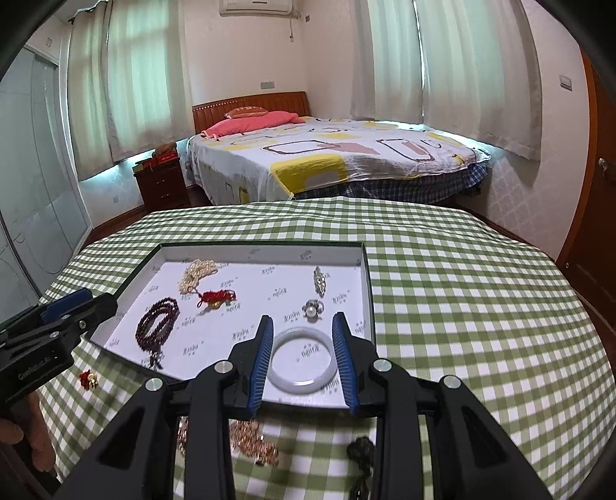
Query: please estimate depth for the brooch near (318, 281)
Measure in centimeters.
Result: 28.8
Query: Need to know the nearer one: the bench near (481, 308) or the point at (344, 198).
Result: bench near (481, 308)
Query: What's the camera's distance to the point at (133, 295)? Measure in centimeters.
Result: 28.8
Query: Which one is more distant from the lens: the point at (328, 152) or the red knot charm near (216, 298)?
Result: point at (328, 152)
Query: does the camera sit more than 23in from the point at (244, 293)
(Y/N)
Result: N
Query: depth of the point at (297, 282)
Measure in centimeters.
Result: 29.8
